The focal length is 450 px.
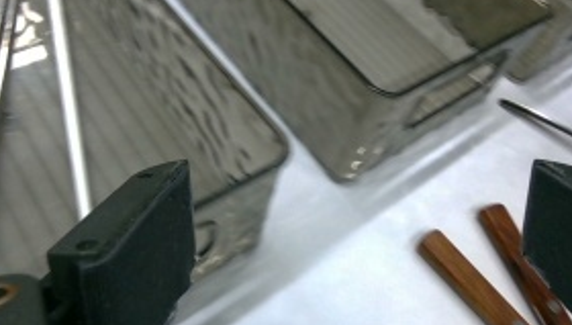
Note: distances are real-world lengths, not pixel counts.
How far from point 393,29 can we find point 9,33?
10.06 inches

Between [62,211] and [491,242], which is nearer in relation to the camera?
[62,211]

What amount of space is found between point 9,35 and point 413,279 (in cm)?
26.9

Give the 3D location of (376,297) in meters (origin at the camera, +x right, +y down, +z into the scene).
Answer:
(0.045, 0.067, 0.217)

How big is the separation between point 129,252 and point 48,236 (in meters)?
0.161

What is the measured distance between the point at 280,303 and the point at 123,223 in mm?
148

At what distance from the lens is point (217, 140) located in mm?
217

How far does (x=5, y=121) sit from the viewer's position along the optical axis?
24.0 cm

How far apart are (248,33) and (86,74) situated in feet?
0.316

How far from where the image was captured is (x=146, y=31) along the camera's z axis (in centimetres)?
23.5

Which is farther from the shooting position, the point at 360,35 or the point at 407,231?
the point at 360,35

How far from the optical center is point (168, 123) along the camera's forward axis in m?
0.254

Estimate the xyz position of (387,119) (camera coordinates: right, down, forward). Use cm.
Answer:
(4.8, -2.0, 20.5)

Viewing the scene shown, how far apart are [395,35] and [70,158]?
236mm

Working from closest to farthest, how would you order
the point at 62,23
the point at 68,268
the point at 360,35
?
the point at 68,268 < the point at 62,23 < the point at 360,35

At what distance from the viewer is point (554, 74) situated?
0.341 metres

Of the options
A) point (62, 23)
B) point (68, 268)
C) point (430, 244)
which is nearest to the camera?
point (68, 268)

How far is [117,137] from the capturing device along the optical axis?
244 millimetres

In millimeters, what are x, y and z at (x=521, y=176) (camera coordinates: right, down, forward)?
(153, 9, 275)

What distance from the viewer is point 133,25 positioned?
246 mm

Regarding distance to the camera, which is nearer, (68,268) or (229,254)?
(68,268)

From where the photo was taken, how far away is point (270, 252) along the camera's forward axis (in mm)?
222

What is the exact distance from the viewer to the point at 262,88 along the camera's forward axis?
270 mm
